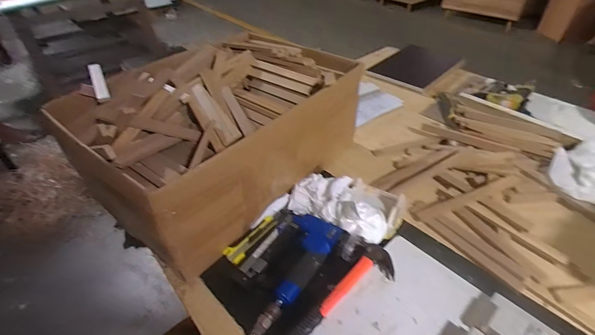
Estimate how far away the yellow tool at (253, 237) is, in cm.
62.7
